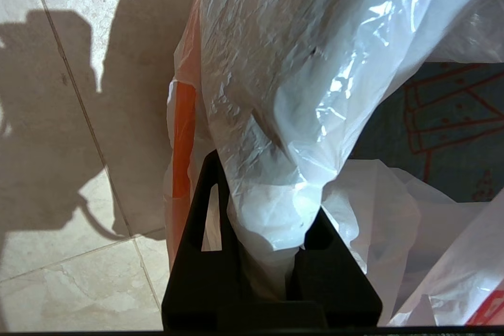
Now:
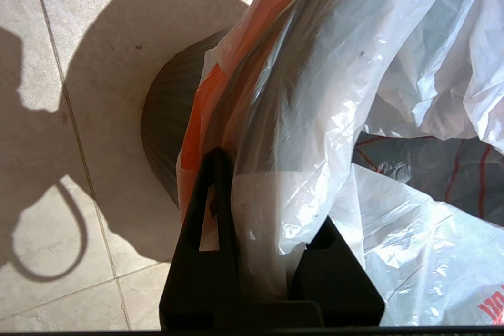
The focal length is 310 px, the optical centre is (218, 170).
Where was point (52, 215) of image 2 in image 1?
[62, 176]
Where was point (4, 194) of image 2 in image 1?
[17, 157]
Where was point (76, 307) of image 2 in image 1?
[97, 263]
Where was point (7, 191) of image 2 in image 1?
[20, 153]
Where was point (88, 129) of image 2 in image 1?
[89, 90]
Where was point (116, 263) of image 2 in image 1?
[132, 223]
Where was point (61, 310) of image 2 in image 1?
[83, 265]
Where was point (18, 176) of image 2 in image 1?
[27, 139]
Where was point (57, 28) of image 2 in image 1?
out of view
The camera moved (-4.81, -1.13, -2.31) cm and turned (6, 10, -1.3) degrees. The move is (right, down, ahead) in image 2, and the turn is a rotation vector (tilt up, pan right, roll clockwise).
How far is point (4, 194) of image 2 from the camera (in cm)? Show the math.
Same point in image 1: (17, 157)
Lens distortion: small
Corrected for the turn = (17, 157) rotated by (-6, -10, 1.3) degrees = (-71, 184)
Parallax in x = -71 - 4 = -75 px
Pixels from centre = -71 - 218 = -289 px
Depth = (focal length · move right - pixels from centre · move ahead) / parallax = (310 · (-4.81) - (-289) · (-2.31)) / (-75) = (-1491.1 - 667.59) / (-75) = -2158.69 / (-75) = 28.8 cm
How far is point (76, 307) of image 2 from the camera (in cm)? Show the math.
Same point in image 1: (97, 263)
Lens distortion: small
Corrected for the turn = (97, 263) rotated by (-6, -10, 1.3) degrees = (20, 307)
Parallax in x = 20 - 76 = -56 px
Pixels from centre = 20 - 218 = -198 px
Depth = (focal length · move right - pixels from centre · move ahead) / parallax = (310 · (-4.81) - (-198) · (-2.31)) / (-56) = (-1491.1 - 457.38) / (-56) = -1948.48 / (-56) = 34.8 cm
